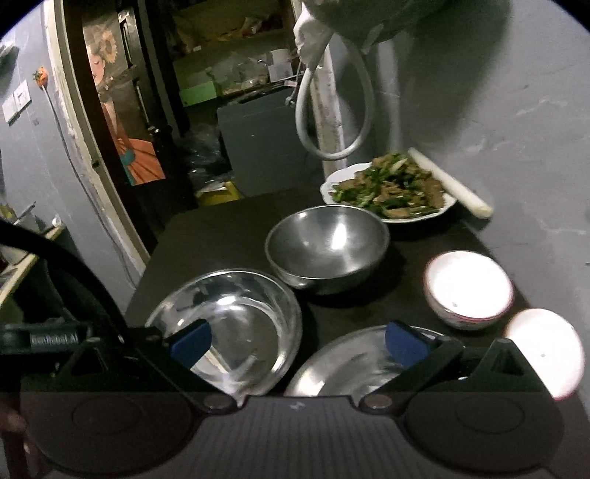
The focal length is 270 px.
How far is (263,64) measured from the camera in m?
1.52

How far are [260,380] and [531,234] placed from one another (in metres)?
0.29

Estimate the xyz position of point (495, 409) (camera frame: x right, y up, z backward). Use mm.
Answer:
(43, -34, -42)

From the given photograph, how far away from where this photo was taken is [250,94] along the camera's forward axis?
3.195ft

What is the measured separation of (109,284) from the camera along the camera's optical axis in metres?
0.90

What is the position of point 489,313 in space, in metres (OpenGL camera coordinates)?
(0.159, -0.049, -0.187)

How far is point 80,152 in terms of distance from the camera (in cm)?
59.4

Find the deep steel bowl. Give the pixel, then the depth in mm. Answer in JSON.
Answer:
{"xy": [327, 246], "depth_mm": 312}

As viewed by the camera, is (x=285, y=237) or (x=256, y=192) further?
(x=256, y=192)

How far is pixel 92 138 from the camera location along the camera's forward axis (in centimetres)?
61.6

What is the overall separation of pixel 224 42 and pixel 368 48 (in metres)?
1.69

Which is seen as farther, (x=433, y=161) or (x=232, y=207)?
(x=232, y=207)

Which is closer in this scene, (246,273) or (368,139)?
(246,273)

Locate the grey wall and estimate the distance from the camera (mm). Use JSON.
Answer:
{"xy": [516, 128], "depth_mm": 186}

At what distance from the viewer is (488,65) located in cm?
18.5

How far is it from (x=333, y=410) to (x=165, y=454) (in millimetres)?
35

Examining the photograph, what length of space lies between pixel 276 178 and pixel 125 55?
116.3cm

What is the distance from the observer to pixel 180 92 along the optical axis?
149.5cm

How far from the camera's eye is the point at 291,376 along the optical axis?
215 mm
